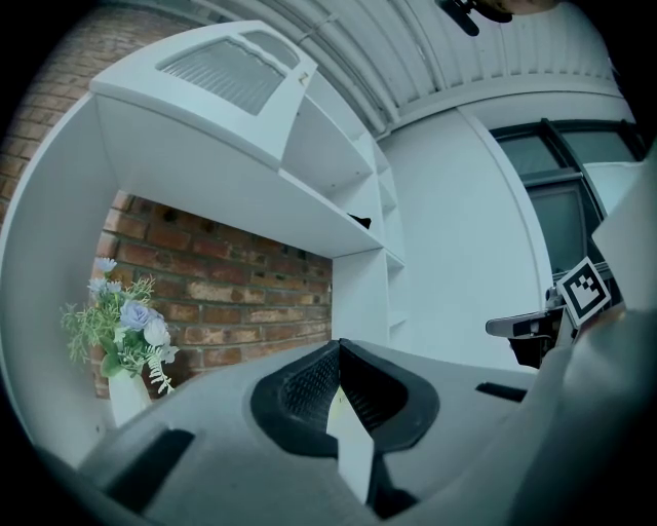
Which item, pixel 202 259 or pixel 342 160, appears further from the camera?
pixel 342 160

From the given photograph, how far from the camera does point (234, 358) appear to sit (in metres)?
0.36

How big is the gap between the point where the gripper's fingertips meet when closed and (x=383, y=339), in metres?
0.40

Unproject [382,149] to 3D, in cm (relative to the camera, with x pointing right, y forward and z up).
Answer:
(48.6, 127.4, 112.2)

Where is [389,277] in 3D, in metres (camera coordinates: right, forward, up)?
(0.274, 0.720, -0.065)

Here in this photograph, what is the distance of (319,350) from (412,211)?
114.8cm

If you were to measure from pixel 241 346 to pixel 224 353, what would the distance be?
2.14 inches

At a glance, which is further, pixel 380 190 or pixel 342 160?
pixel 380 190

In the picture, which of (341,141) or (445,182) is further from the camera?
(445,182)

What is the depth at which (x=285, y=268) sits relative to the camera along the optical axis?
0.55 meters

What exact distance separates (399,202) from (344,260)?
79.1 centimetres

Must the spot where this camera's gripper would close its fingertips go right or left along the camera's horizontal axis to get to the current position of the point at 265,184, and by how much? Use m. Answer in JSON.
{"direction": "left", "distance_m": 0.117}

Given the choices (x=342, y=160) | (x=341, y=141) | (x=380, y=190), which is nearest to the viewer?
(x=341, y=141)

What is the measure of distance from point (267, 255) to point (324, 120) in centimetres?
45.8

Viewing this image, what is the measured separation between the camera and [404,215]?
3.345ft

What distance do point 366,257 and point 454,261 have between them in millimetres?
634

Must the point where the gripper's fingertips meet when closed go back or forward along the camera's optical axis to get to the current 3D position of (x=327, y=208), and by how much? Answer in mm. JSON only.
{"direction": "forward", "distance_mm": 186}

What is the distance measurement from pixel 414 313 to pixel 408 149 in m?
1.34

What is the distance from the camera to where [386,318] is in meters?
0.45

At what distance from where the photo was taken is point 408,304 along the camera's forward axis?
2.117 feet

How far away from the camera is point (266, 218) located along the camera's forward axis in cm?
33.1

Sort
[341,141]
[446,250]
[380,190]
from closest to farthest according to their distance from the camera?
[341,141] → [380,190] → [446,250]

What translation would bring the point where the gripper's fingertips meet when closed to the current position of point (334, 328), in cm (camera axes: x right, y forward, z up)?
(-0.2, 45.2, -18.8)

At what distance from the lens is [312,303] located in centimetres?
62.0

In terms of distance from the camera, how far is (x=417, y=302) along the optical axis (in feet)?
2.80

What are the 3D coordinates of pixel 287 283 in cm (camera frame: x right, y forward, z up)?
(-16.0, 54.4, -6.7)

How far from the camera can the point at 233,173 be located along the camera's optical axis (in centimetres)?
19.4
